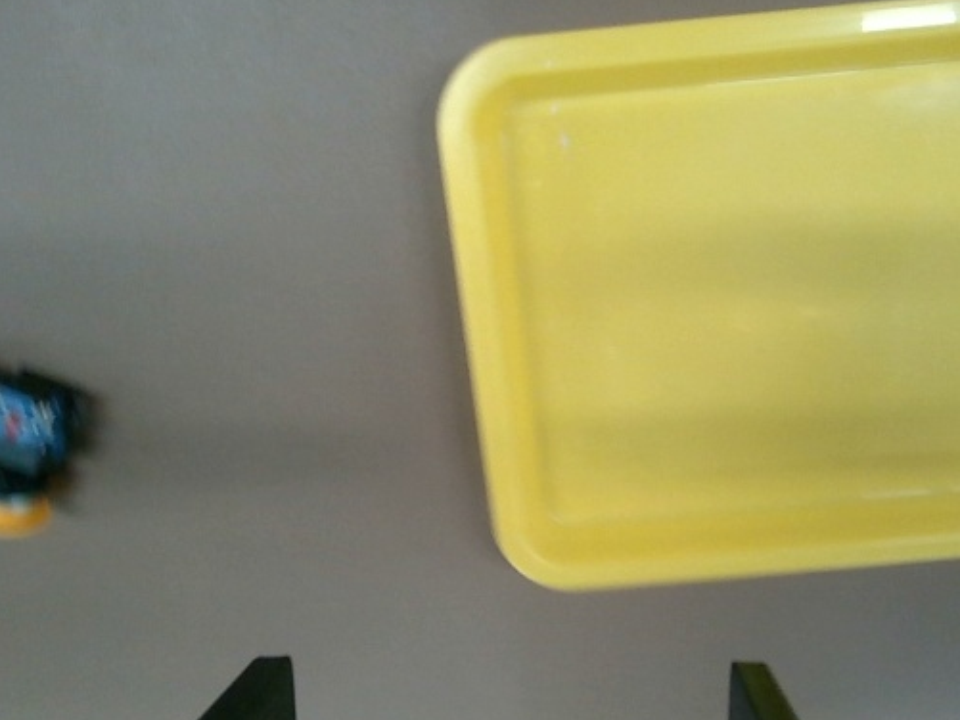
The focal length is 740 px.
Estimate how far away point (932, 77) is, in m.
0.330
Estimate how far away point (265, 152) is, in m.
0.341
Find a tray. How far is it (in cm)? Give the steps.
Position in the image: (794, 274)
Edges: (802, 11), (857, 567)
Size in pixels = √((857 - 802)² + (567 - 11)²) = 559 px
Real size ≈ 26.9 cm
Distance = focal length · real size / size in pixels = 740 · 26.9 / 559 = 35.6 cm
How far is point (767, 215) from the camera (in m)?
0.351
